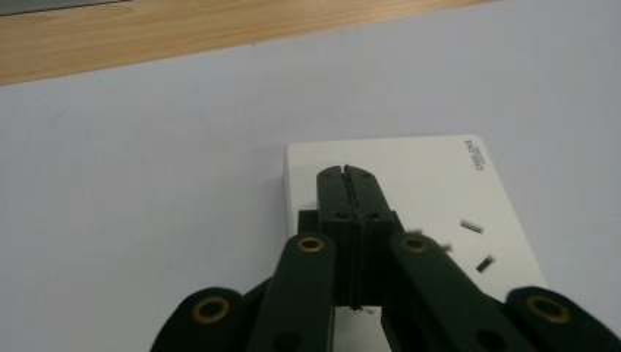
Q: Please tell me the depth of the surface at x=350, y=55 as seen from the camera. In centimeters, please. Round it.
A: 20 cm
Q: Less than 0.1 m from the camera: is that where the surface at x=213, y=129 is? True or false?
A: false
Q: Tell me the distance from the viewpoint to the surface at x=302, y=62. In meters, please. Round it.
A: 0.19 m
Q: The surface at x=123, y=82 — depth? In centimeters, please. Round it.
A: 17 cm
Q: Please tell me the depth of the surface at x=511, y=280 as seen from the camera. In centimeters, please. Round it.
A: 11 cm
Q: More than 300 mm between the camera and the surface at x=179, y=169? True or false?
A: false
